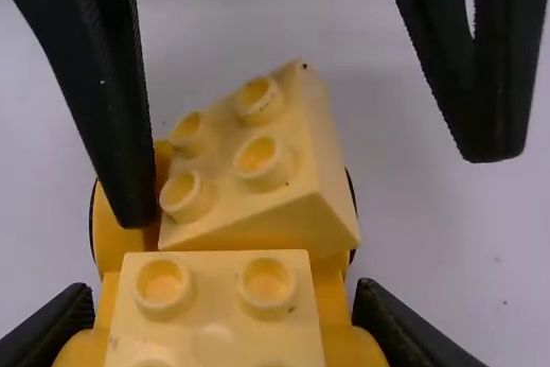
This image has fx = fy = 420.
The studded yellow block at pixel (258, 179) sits 4.0 cm from the gripper's fingertips.
